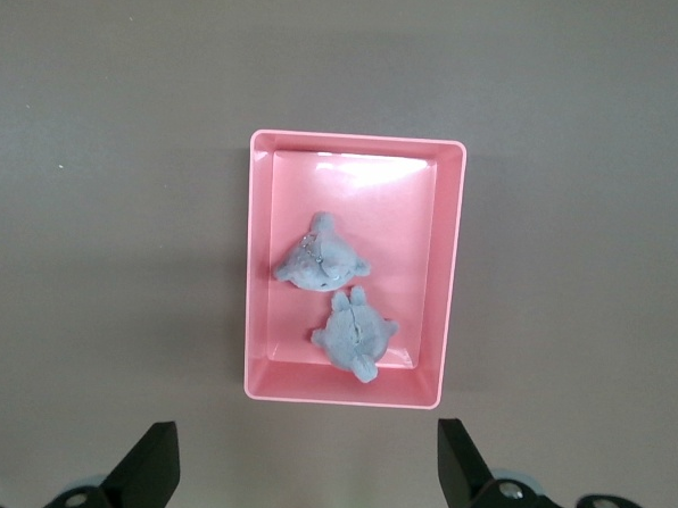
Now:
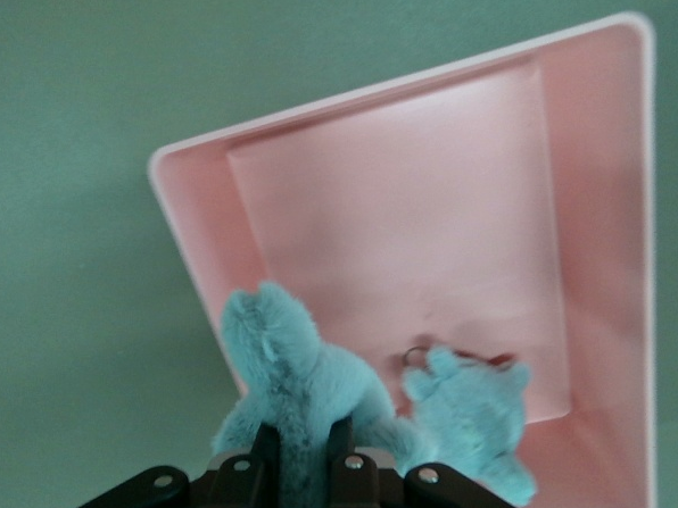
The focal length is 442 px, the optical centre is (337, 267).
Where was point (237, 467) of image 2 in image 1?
on the gripper
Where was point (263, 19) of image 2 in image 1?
[318, 97]
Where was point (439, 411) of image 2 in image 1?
[343, 322]
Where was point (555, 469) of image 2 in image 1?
[398, 386]
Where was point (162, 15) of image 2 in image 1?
[271, 78]
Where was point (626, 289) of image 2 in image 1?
[448, 268]
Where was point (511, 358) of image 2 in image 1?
[391, 319]
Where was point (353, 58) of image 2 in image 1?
[354, 129]
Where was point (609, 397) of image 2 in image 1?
[434, 340]
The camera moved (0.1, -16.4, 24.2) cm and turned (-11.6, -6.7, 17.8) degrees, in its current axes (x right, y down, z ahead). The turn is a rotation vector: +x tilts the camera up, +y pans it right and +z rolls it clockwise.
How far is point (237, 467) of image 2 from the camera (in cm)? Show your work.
Same point in image 1: it moves with the camera, so can't triangulate
Estimated depth ≈ 11.5 cm
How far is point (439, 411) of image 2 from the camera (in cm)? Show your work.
Same point in image 1: (343, 322)
Lens distortion: small
Without the rotation = (343, 322) rotated by (11.6, 6.7, -17.8) degrees = (397, 221)
Shift in y = 221 - 411 = -190 px
Pixels from centre = 221 - 267 = -46 px
Depth = (focal length × move down - pixels from centre × move ahead) / shift = (442 × (-16.4) - (-46) × 24.2) / (-190) = (-7248.8 - (-1113.2)) / (-190) = -6135.6 / (-190) = 32.3 cm
